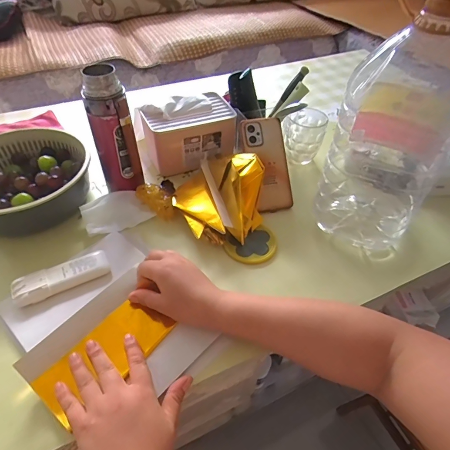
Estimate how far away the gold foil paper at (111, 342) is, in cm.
40.9
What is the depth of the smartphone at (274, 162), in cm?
58.1
